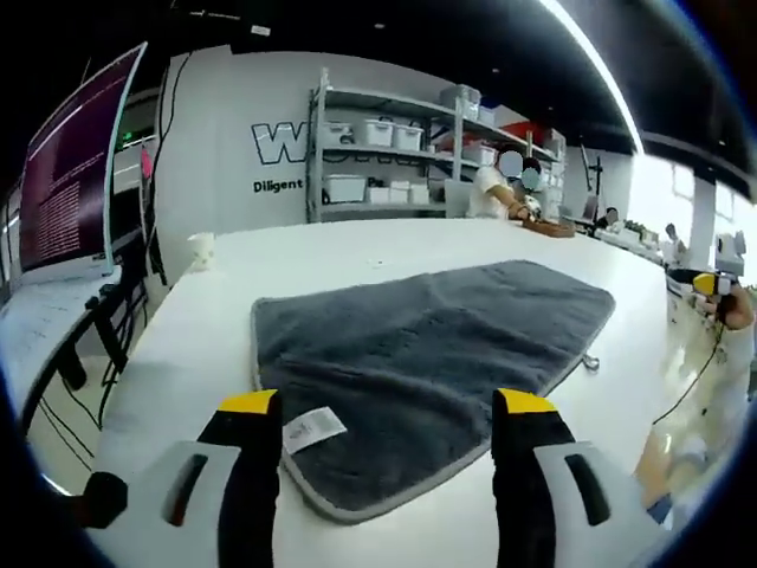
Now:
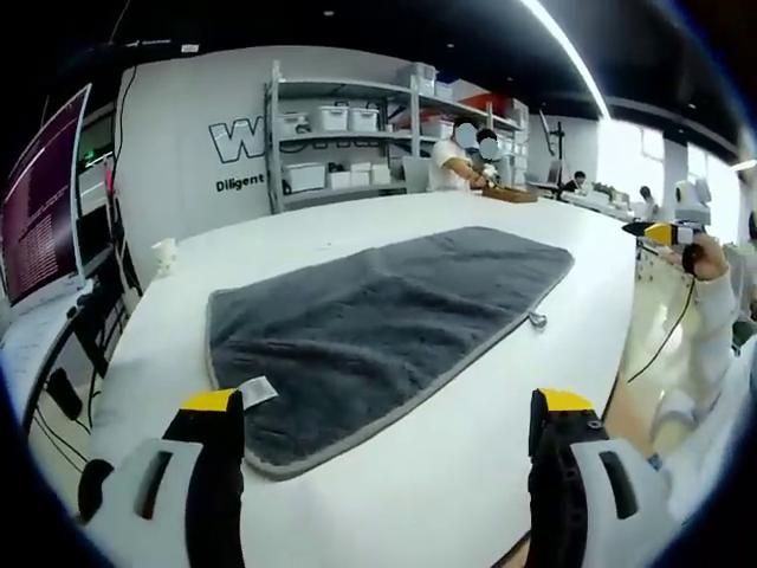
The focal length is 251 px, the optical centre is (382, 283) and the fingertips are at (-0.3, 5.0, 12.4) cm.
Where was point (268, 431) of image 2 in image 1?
[337, 471]
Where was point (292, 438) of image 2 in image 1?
[366, 480]
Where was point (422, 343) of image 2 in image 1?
[492, 381]
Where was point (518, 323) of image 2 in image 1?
[574, 365]
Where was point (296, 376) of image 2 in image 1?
[365, 410]
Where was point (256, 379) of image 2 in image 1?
[318, 410]
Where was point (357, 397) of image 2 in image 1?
[435, 435]
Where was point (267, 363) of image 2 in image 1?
[331, 392]
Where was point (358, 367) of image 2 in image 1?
[433, 403]
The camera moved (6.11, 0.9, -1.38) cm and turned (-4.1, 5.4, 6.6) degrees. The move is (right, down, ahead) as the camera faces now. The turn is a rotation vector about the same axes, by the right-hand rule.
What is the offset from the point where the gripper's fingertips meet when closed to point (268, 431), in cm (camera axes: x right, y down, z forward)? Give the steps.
Same point in image 1: (337, 471)
Lens distortion: too large to triangulate
Depth ≈ 16.1 cm
Right of the camera ≈ -9.2 cm
Down from the camera ≈ 11.9 cm
Offset = (right, down, depth) - fingertips = (-9.2, 11.9, 16.1) - (-0.3, 5.0, 12.4) = (-8.9, 6.9, 3.7) cm
Between the fingers? no
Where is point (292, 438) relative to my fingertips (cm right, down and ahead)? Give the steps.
Same point in image 1: (366, 480)
Lens distortion: too large to triangulate
Depth ≈ 15.9 cm
Right of the camera ≈ -7.0 cm
Down from the camera ≈ 12.0 cm
Offset = (right, down, depth) - fingertips = (-7.0, 12.0, 15.9) - (-0.3, 5.0, 12.4) = (-6.7, 7.0, 3.5) cm
Between the fingers? no
